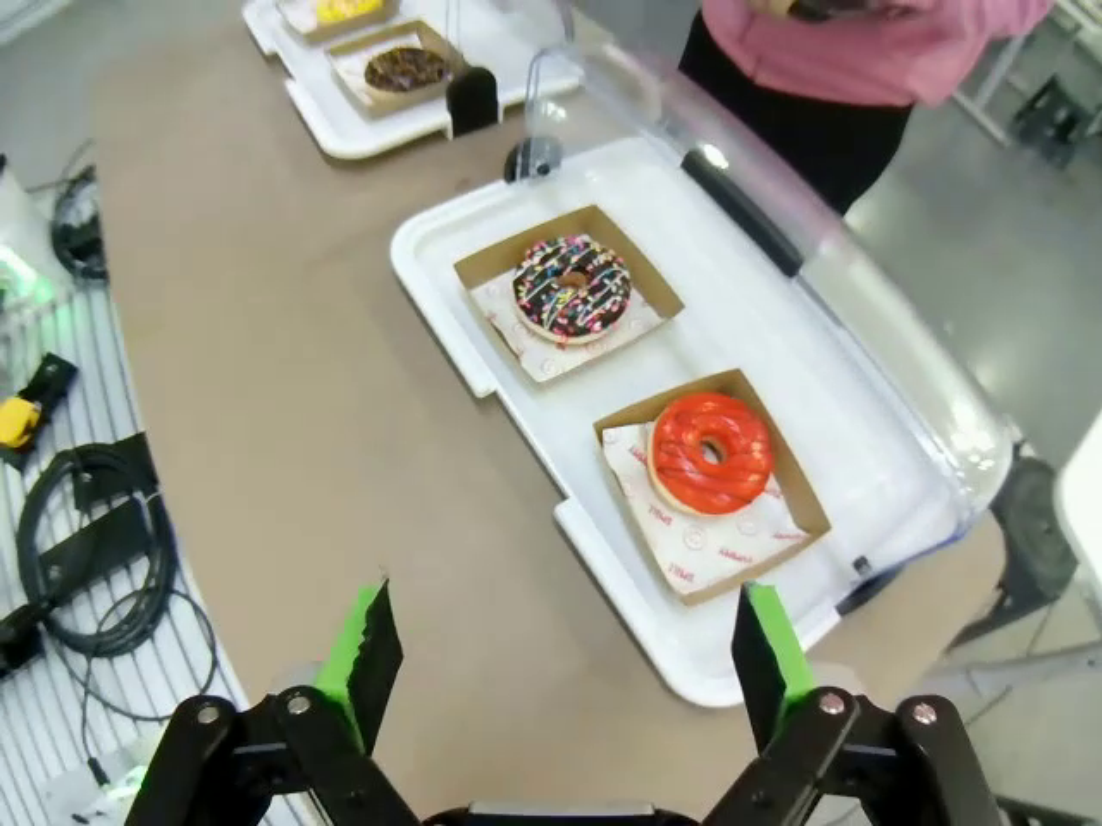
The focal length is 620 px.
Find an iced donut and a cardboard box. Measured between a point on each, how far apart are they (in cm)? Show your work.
Iced donut: pixel (572, 284), depth ≈ 49.2 cm
Cardboard box: pixel (350, 59), depth ≈ 63.9 cm
Gap across the image ≈ 42.4 cm
Depth gap = 63.9 - 49.2 = 14.7 cm
Total distance = √(gap across the image² + depth gap²) = √(42.4² + 14.7²) = 44.9 cm
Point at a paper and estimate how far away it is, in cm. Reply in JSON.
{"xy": [701, 551], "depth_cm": 42.8}
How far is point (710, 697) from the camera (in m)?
0.371
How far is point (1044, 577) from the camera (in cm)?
97.1
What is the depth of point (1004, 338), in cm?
174.3
